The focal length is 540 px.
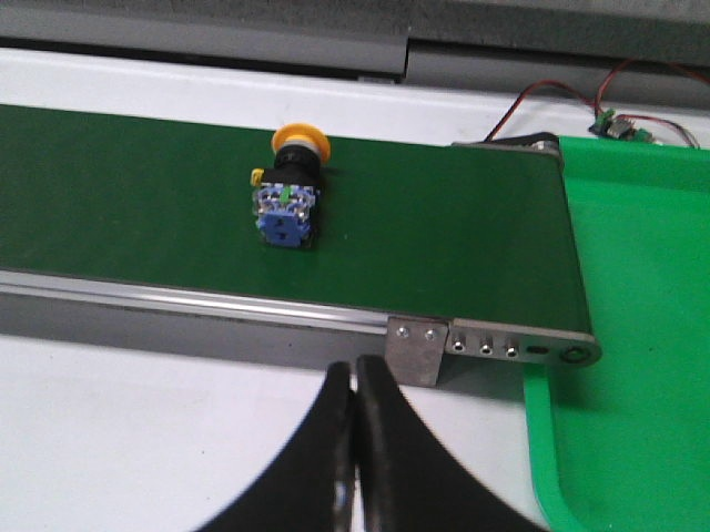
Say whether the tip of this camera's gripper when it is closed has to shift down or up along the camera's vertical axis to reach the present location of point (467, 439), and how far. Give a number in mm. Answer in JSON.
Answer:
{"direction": "down", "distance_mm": 75}

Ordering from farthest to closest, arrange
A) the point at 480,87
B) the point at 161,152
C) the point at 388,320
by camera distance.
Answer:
1. the point at 480,87
2. the point at 161,152
3. the point at 388,320

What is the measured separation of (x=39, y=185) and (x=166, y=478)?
0.192 metres

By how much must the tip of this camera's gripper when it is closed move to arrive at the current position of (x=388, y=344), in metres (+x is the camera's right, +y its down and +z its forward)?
(0.016, 0.018, 0.184)

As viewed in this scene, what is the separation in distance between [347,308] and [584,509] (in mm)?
162

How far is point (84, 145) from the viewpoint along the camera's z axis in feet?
1.183

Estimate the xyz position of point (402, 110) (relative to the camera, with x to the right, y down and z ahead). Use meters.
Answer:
(0.039, -0.131, 0.494)

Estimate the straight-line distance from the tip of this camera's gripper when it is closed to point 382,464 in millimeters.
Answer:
42

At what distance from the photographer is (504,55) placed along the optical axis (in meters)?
0.489

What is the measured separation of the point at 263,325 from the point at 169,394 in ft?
0.263

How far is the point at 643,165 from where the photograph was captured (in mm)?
422

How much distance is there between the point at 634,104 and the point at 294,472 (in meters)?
0.528

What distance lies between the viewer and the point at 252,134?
0.373 m

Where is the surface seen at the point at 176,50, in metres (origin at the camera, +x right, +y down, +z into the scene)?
(-0.175, -0.196, 0.526)

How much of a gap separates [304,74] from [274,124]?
0.256ft

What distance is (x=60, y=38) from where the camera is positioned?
533 mm

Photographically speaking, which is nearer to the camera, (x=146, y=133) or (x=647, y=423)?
(x=647, y=423)

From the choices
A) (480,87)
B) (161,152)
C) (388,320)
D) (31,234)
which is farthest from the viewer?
(480,87)

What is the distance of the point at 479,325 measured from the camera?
28.4cm

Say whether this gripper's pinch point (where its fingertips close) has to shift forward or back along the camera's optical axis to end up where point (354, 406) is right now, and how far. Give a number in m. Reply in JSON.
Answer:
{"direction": "back", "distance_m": 0.025}

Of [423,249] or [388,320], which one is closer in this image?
[388,320]

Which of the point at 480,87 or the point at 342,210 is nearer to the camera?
the point at 342,210

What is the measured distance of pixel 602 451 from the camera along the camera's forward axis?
305mm

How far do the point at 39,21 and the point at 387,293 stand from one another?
18.14 inches

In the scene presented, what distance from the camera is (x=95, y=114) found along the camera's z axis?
38.2cm

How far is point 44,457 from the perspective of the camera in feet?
1.002

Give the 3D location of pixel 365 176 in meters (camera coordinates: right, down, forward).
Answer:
(0.004, -0.050, 0.350)
